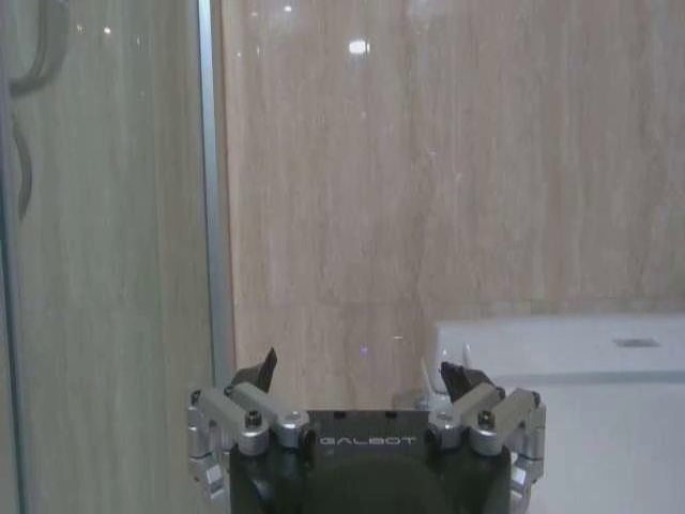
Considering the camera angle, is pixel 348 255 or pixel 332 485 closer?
pixel 332 485

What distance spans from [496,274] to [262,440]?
0.614 meters

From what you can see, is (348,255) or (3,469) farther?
(348,255)

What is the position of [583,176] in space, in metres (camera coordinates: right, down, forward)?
(0.411, -0.112, 0.604)

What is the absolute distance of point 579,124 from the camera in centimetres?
59.4

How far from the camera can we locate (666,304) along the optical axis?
0.618 metres

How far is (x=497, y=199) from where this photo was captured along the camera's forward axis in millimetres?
638

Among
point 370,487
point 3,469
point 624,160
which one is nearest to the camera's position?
point 370,487

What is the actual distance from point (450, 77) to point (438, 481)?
60.3cm

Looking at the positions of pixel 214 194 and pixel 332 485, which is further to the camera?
pixel 214 194

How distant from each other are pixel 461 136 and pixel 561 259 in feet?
0.831

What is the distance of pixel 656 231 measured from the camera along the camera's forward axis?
60.6cm

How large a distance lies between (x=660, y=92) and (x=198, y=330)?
849 millimetres

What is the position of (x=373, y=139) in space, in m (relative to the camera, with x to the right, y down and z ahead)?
(0.044, -0.162, 0.615)

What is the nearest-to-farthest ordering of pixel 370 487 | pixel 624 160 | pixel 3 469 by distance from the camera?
pixel 370 487, pixel 3 469, pixel 624 160

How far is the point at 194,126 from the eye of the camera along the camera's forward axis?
0.622 m

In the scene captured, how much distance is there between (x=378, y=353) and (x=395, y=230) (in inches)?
7.03

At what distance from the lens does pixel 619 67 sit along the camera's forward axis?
589mm

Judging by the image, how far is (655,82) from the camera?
22.94 inches

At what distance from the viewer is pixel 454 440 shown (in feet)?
0.386

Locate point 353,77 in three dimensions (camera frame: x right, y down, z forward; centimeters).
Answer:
(1.0, -24.7, 62.0)

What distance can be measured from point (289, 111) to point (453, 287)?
1.272 feet

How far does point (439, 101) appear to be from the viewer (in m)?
0.610
